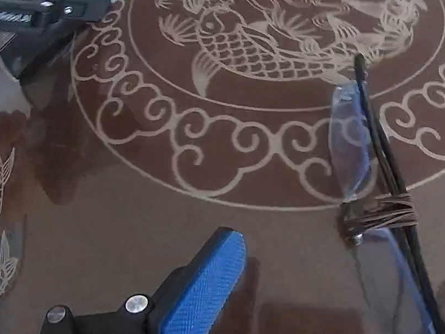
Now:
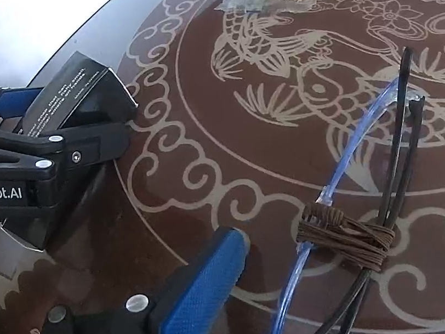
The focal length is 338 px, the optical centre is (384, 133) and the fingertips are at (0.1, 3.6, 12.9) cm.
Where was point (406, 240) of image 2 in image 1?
[205, 131]
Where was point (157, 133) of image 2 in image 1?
[104, 33]
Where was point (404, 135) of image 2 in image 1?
[242, 67]
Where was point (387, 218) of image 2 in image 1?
[201, 114]
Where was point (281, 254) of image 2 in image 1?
[135, 119]
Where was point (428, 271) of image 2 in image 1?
[206, 155]
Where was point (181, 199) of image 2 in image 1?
[99, 75]
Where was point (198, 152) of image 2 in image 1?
[121, 49]
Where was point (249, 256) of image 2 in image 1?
[117, 116]
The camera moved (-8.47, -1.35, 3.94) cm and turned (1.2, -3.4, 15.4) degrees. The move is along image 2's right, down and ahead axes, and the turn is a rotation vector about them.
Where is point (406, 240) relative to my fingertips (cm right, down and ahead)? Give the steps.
Match in image 1: (205, 131)
Lens distortion: too large to triangulate
Estimated depth ≈ 11.6 cm
Right of the camera = (x - centre x) * depth / focal length = (406 - 384) * 11.6 / 338 = 0.8 cm
Down from the camera = (y - centre y) * depth / focal length = (240 - 133) * 11.6 / 338 = 3.7 cm
From the fingertips = (right, down, depth) - fingertips = (0.8, 3.7, 11.6) - (0.1, 3.6, 12.9) = (0.7, 0.1, -1.3) cm
Between the fingers? yes
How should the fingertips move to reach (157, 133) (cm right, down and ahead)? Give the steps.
Match in image 1: (104, 33)
Lens distortion: too large to triangulate
Estimated depth ≈ 14.4 cm
Right of the camera ≈ -11.6 cm
Down from the camera ≈ 0.0 cm
From the fingertips = (right, down, depth) - fingertips = (-11.6, 0.0, 14.4) - (0.1, 3.6, 12.9) = (-11.7, -3.6, 1.5) cm
Between the fingers? no
